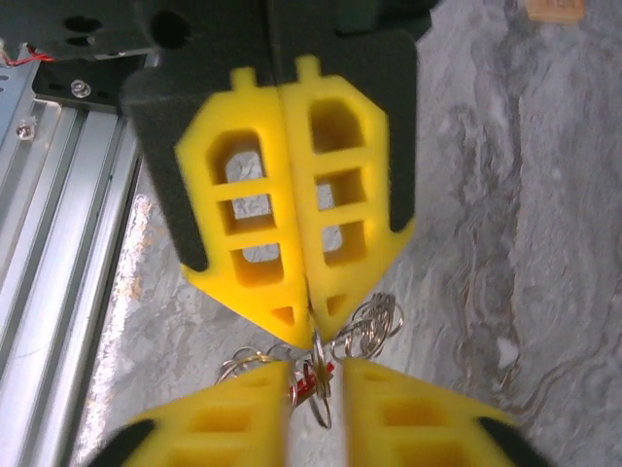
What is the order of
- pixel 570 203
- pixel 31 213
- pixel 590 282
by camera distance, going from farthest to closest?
1. pixel 570 203
2. pixel 590 282
3. pixel 31 213

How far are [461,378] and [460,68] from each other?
0.291 m

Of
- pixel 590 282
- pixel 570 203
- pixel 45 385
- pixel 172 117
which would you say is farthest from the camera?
pixel 570 203

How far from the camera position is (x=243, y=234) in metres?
0.077

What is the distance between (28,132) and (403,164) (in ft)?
1.013

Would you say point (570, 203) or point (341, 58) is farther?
point (570, 203)

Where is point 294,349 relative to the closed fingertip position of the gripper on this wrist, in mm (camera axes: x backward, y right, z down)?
(-167, -13, 44)

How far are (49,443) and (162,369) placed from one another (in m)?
0.072

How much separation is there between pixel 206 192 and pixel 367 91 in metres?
0.035

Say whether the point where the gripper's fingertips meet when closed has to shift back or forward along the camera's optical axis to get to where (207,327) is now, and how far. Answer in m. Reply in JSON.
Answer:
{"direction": "forward", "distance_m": 0.165}

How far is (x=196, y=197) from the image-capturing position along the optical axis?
0.234 ft

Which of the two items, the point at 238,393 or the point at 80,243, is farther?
the point at 80,243

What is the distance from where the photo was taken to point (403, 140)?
7.5cm

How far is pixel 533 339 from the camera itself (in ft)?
0.973

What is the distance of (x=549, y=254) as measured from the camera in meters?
0.324

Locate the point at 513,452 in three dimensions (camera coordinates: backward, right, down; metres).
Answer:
(-0.054, 0.029, 0.031)

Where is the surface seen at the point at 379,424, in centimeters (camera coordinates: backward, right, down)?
(-6.3, 1.1, 3.2)

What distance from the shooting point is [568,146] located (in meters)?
0.368

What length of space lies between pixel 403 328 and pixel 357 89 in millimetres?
241

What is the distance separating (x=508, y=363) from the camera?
0.287 metres

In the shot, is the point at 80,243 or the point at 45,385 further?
the point at 80,243

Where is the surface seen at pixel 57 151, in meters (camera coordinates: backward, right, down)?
(-0.280, -0.189, -0.061)

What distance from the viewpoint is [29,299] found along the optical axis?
0.245 meters

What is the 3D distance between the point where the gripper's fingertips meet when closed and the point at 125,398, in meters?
0.198

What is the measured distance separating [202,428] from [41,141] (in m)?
0.297

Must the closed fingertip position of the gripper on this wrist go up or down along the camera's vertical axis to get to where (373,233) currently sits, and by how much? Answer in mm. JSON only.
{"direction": "up", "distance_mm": 35}

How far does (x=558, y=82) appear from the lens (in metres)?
0.394
